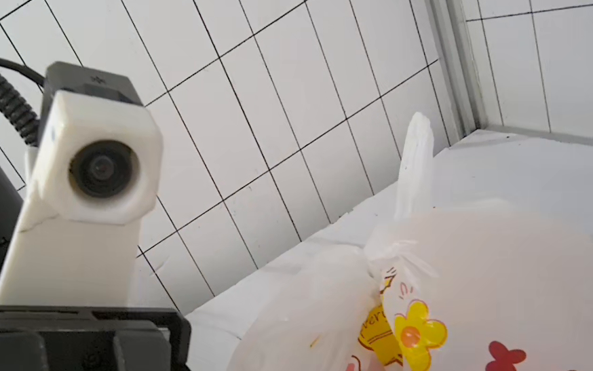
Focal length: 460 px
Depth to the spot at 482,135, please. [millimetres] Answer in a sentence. The distance between the lens and the spot at 482,135 is 743 millimetres.
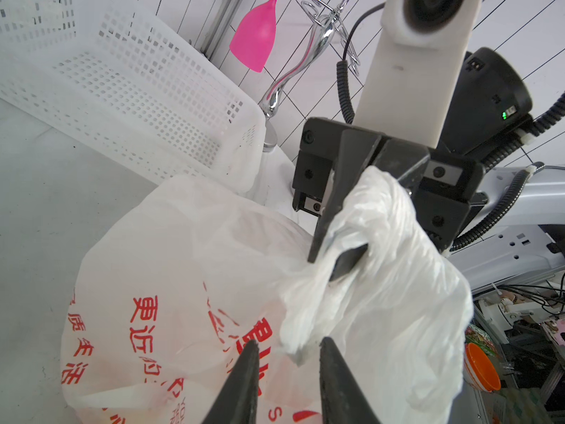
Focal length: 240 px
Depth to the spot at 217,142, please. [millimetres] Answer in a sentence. The distance between the lens and the spot at 217,142 is 503 millimetres.
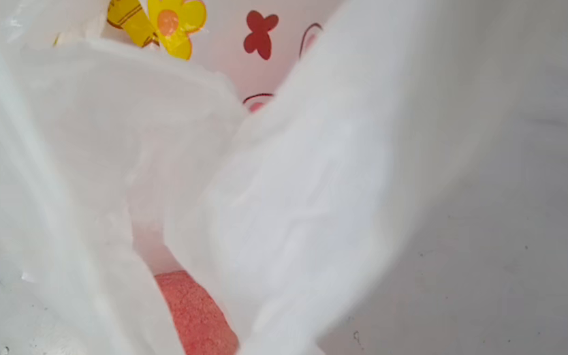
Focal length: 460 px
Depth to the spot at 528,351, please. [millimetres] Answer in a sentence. The distance between the lens and the spot at 528,351 is 284 millimetres.
